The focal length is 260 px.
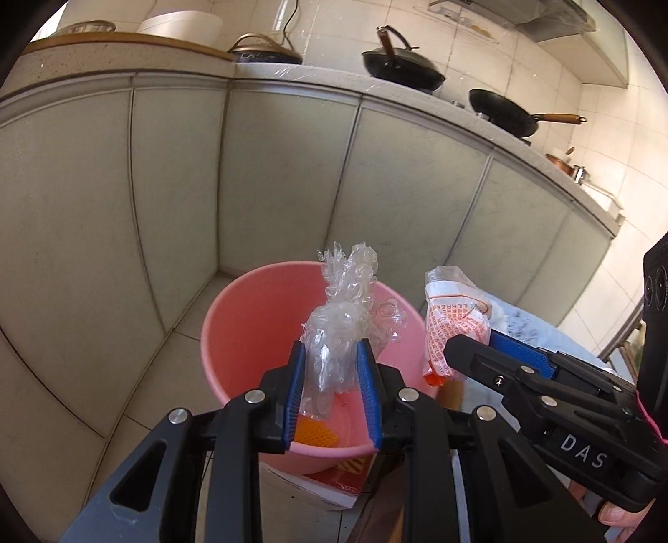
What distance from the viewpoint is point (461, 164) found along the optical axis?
0.60m

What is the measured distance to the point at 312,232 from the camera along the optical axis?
79.3 centimetres

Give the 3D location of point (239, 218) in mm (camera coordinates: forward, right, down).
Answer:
(789, -305, -212)

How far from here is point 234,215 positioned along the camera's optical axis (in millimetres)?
786

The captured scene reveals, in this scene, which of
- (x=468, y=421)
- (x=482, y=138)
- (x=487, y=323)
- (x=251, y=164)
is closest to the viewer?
(x=468, y=421)

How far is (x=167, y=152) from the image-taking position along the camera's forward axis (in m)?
0.43

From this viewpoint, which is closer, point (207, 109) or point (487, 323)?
point (487, 323)

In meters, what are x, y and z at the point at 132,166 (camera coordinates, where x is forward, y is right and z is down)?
(0.338, -0.377, -0.221)

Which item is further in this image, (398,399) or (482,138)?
(482,138)

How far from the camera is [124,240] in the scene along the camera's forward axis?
1.249 feet

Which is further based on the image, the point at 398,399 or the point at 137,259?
the point at 137,259

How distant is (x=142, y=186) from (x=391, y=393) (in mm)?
558

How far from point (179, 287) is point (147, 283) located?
0.523 ft

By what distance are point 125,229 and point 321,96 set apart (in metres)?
0.57

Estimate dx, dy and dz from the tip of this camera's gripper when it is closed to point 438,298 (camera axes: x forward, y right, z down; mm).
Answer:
(5, 60, -26)

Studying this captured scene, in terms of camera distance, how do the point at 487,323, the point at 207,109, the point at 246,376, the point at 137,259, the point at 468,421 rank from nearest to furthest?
the point at 468,421, the point at 487,323, the point at 246,376, the point at 137,259, the point at 207,109

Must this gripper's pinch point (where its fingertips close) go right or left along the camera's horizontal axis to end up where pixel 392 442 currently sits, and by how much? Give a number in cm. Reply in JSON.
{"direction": "right", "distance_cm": 1.8}

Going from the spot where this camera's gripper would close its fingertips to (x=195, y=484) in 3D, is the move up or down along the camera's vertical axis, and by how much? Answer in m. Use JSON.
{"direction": "down", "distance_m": 0.026}

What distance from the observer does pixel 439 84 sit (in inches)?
26.77

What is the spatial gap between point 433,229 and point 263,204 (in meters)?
0.53

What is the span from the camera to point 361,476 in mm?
318

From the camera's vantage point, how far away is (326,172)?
67.4cm

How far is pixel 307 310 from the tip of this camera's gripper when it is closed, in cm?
20.7

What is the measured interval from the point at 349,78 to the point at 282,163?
1.012 ft

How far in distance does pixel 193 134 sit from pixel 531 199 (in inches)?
38.93

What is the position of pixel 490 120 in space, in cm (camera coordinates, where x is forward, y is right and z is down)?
(67.5, 58.6, -60.3)

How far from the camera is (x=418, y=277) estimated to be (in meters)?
0.84
